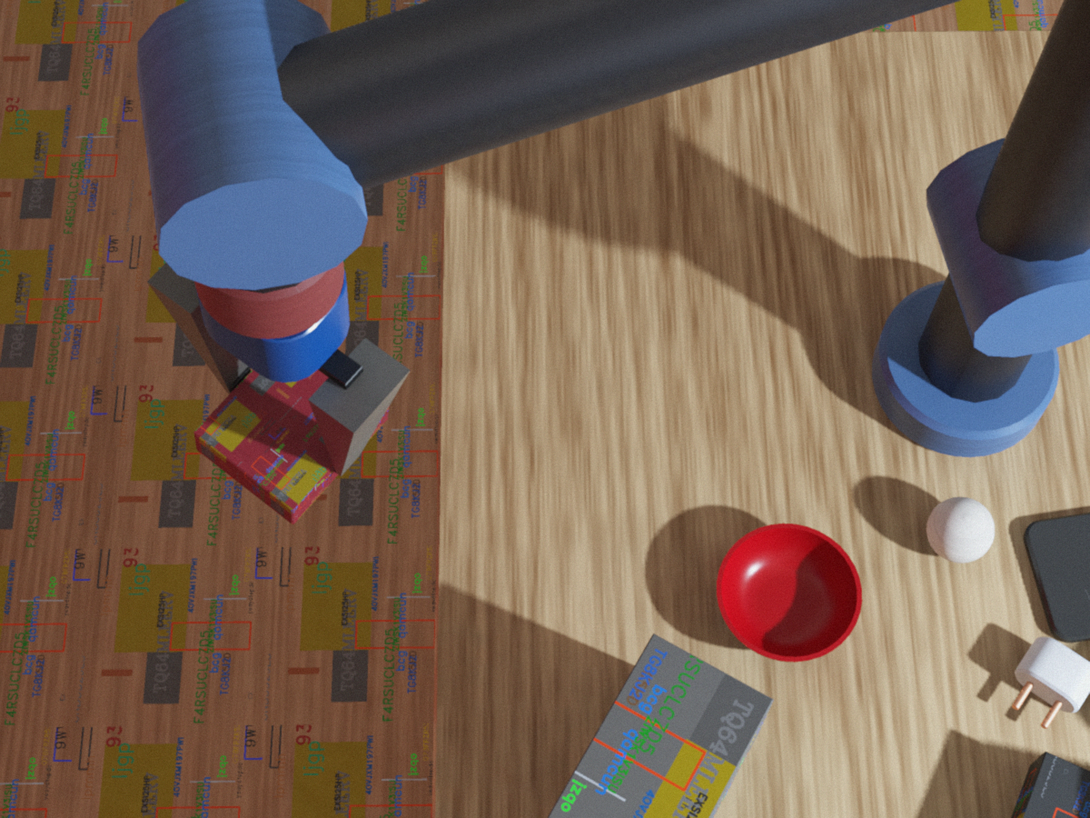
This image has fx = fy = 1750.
the bowl grasp width ... 8.5 cm
the ball breadth ... 3.8 cm
real distance the bowl located at column 788, row 593 to the ball located at column 960, row 530 ... 10.8 cm
